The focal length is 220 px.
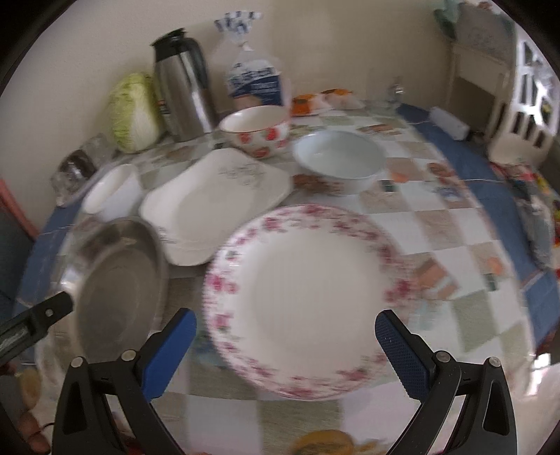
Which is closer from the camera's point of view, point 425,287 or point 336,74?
point 425,287

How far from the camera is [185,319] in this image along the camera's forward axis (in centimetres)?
9.1

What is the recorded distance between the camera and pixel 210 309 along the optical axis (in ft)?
0.559

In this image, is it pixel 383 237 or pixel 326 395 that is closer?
pixel 326 395

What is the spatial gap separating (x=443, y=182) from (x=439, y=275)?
17.7cm

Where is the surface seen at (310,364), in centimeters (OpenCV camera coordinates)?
(2.1, 9.4, 15.4)

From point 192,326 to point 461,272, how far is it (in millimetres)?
264

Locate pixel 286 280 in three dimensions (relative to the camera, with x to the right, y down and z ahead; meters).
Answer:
(0.002, 0.032, 0.200)

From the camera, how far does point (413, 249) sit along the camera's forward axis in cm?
20.7

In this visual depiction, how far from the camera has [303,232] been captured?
0.727ft

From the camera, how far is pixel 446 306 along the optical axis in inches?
6.53

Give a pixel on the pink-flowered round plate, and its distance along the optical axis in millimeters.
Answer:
(304, 301), 188 millimeters

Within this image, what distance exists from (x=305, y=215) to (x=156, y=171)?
333mm

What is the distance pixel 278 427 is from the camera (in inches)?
5.04

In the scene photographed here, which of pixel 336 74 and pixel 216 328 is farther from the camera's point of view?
pixel 336 74

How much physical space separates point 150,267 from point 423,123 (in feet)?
2.055

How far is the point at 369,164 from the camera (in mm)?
240

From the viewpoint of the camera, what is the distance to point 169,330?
0.079 m
